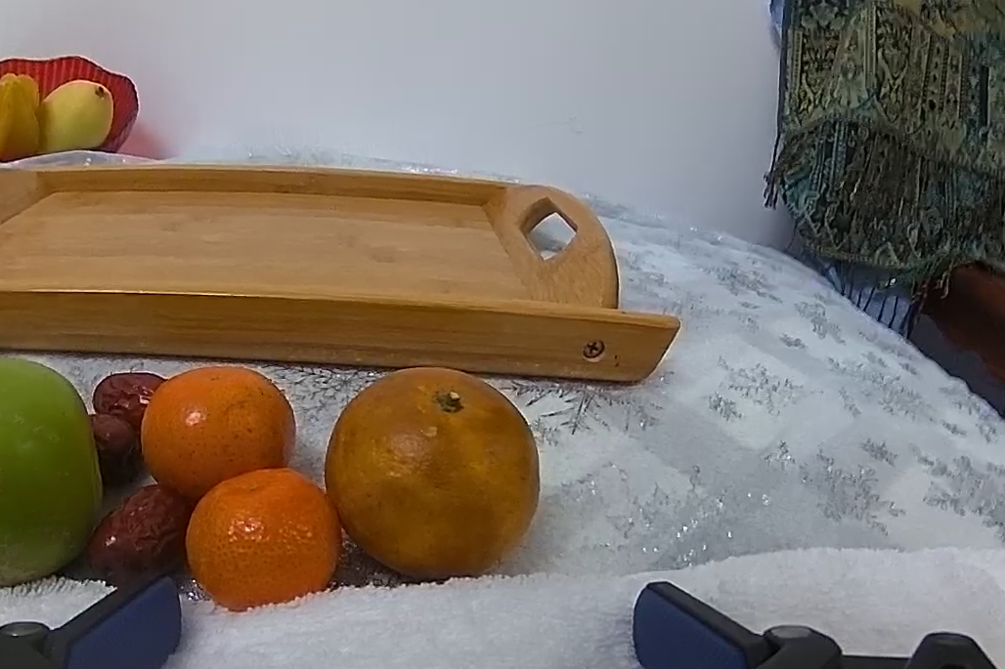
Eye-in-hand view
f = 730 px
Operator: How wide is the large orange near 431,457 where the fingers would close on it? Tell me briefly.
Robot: Something like 49 millimeters.
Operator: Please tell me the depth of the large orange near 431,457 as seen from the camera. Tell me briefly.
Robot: The depth is 156 millimeters.
